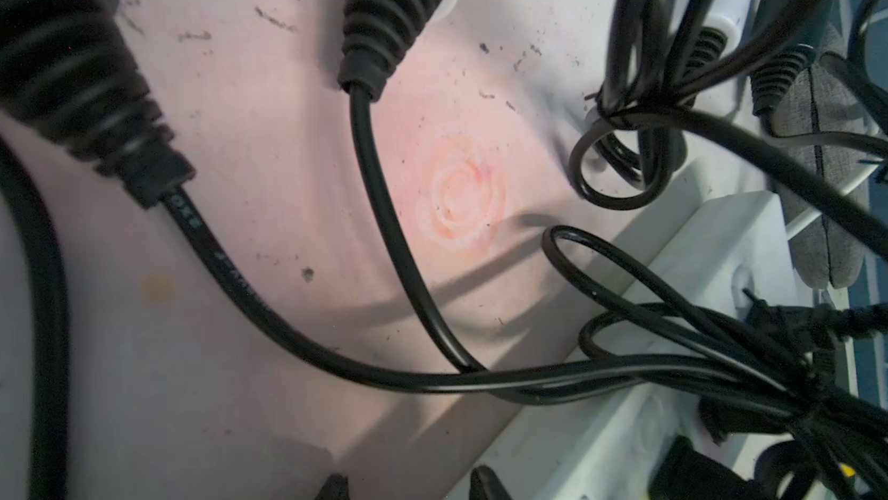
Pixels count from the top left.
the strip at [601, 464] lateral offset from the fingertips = right by 5.7 cm
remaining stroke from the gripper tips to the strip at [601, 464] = 0.9 cm
